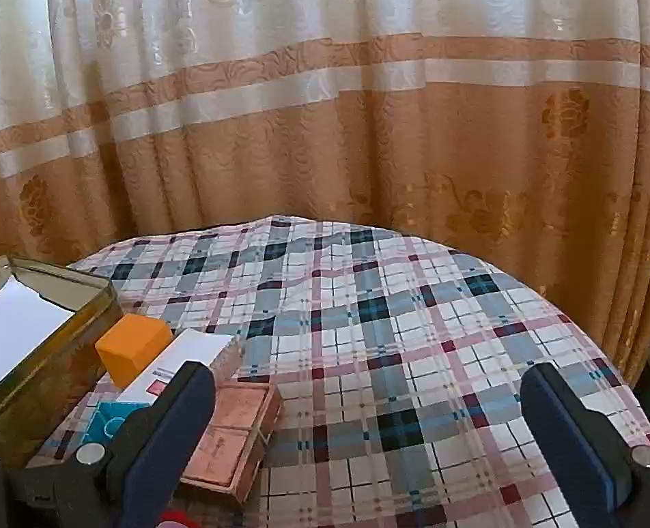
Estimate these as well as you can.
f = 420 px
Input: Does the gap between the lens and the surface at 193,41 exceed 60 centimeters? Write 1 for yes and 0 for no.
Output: 0
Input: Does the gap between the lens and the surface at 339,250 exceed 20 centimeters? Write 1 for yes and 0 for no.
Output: 1
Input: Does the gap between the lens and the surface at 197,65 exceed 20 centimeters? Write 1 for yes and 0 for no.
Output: 1
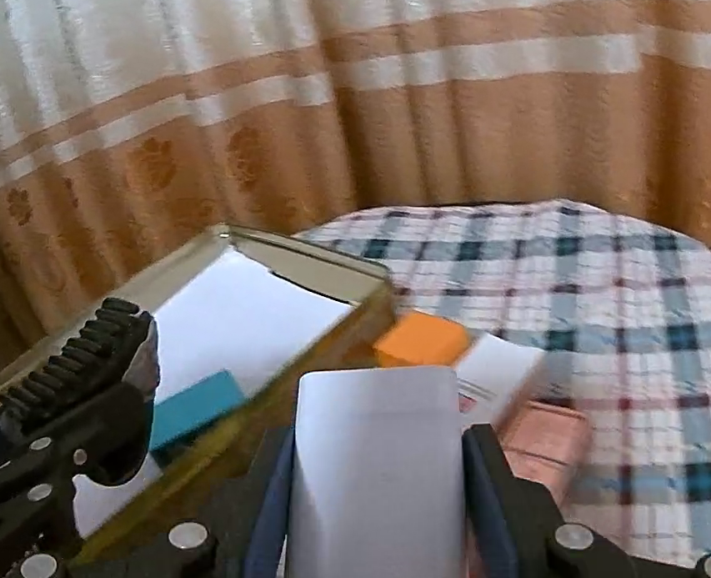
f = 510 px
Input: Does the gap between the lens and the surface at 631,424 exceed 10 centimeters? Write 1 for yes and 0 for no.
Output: 1
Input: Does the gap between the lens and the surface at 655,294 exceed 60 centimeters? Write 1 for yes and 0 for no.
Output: 0
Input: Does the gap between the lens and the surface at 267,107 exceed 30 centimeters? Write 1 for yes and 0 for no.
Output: 1
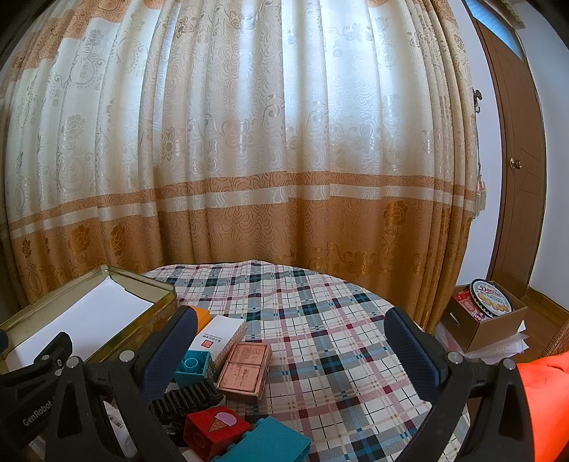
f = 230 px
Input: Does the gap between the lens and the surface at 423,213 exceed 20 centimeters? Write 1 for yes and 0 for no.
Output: 1
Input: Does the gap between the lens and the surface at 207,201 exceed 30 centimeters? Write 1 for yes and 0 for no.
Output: 1
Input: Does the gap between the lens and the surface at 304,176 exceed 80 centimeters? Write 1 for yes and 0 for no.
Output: 0
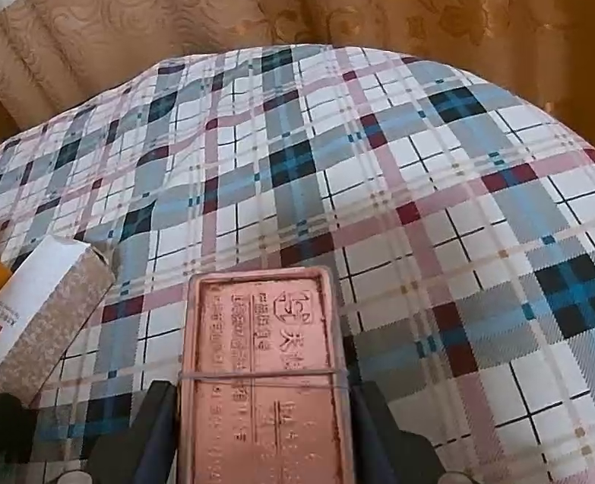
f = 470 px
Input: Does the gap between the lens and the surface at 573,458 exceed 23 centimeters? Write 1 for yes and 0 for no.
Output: 0
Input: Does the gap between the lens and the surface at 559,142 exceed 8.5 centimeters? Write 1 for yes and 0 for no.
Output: 1
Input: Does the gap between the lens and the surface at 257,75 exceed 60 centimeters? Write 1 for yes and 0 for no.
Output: 0
